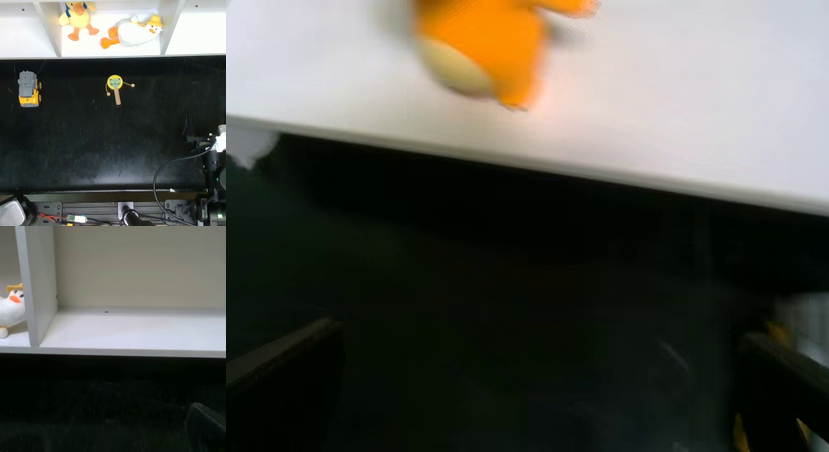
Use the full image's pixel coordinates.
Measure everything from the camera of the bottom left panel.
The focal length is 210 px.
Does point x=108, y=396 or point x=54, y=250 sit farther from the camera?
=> Point x=54, y=250
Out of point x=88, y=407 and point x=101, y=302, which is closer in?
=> Point x=88, y=407
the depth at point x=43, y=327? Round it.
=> 34 cm
